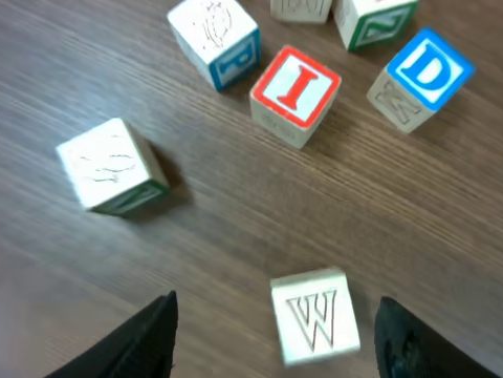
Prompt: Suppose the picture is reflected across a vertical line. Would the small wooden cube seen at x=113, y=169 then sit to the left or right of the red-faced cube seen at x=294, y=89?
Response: right

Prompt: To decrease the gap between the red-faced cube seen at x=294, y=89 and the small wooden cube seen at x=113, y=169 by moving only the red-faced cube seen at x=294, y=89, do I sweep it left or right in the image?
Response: left

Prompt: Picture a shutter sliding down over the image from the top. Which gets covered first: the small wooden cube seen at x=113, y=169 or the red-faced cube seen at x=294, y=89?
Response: the red-faced cube

